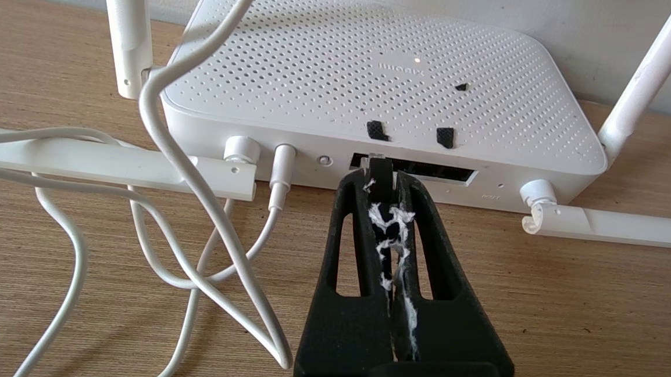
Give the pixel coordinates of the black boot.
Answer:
(379, 169)

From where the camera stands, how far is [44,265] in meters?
0.141

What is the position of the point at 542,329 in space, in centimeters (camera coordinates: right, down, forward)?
(8.8, 6.0, 15.5)

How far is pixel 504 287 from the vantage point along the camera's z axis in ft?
0.542

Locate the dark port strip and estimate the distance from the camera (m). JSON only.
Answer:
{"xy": [439, 173], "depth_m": 0.175}

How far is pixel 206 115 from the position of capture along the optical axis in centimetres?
15.0

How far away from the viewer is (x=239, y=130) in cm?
15.3

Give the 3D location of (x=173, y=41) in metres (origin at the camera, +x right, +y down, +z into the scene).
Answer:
(-0.098, -0.089, 0.234)

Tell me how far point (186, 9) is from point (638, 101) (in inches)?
10.25

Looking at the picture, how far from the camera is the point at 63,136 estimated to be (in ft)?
0.471

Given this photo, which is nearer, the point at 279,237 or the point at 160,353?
the point at 160,353

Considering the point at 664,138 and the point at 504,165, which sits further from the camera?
the point at 664,138

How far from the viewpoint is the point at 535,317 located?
0.517ft

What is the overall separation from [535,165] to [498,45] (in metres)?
0.094

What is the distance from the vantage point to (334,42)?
19.3cm

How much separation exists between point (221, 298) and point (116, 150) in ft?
0.227

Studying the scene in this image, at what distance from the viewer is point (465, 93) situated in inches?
7.30

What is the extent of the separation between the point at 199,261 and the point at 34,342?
5.6 centimetres
